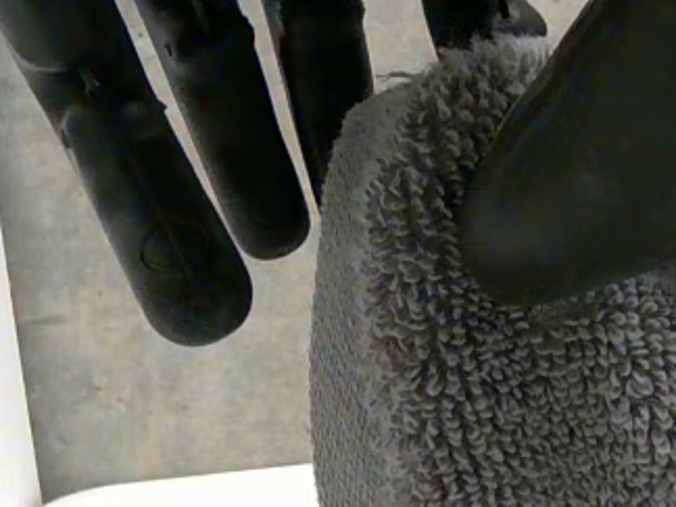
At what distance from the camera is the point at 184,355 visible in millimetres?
658

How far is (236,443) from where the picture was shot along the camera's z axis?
0.660m

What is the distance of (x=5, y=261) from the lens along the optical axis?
0.648 meters

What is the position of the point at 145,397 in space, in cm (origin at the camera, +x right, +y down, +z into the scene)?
(-15.0, 11.4, 66.0)

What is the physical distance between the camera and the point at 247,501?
59.7 centimetres

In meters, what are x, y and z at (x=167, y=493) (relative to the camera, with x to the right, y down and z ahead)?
(-0.128, 0.183, 0.629)

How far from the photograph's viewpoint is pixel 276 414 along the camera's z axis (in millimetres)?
659

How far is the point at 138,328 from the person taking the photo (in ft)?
2.159

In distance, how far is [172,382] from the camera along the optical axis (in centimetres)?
65.9

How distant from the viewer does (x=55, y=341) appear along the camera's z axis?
0.659 m

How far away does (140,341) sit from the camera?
0.659 meters

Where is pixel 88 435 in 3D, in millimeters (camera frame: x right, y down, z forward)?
(-195, 144, 662)
